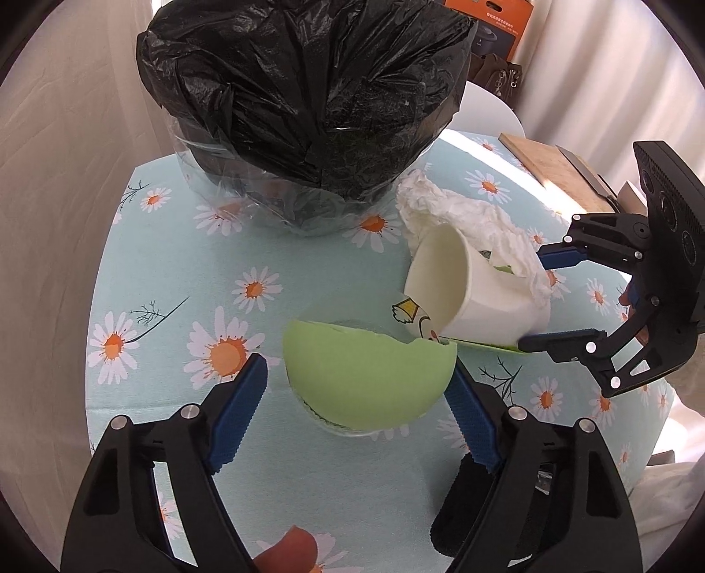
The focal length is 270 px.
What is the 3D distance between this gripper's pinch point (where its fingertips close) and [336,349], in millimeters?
46

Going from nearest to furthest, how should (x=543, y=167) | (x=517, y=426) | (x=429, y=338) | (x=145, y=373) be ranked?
(x=517, y=426)
(x=429, y=338)
(x=145, y=373)
(x=543, y=167)

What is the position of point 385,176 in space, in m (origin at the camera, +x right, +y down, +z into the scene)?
(0.020, -0.066, 0.153)

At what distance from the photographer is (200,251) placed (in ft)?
0.655

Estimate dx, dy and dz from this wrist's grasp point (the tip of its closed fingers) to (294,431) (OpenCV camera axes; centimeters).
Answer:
(-3.4, 5.2, 1.3)

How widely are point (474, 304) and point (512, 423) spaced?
0.225ft

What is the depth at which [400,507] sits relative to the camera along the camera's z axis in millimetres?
124

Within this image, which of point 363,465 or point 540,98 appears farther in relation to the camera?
point 540,98

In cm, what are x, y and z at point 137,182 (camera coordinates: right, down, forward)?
(-26.7, -13.0, 24.0)

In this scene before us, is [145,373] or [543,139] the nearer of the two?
[145,373]

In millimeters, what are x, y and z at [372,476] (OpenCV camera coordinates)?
(13, 114, 134)

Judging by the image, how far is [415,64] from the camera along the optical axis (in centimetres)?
9.6

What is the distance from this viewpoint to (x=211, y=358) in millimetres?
158

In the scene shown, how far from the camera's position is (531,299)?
0.427 feet

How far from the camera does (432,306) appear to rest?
5.73 inches

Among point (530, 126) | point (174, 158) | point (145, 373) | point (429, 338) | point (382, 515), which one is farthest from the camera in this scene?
point (530, 126)

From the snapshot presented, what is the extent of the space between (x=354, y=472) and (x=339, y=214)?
0.549 ft

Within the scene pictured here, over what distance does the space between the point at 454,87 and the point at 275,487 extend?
9.92 inches

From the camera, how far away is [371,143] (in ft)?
0.415

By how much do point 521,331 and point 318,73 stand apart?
0.171 meters

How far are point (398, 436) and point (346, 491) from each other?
0.156ft

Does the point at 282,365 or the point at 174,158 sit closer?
the point at 282,365

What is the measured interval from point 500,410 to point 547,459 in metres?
0.025

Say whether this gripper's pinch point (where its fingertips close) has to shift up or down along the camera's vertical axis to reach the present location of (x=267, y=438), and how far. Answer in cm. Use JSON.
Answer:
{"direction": "down", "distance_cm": 5.6}

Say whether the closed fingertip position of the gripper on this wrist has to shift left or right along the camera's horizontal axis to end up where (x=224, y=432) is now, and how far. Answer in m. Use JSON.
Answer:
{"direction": "left", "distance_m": 0.039}

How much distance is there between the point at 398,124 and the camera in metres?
0.117

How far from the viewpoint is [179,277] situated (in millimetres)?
184
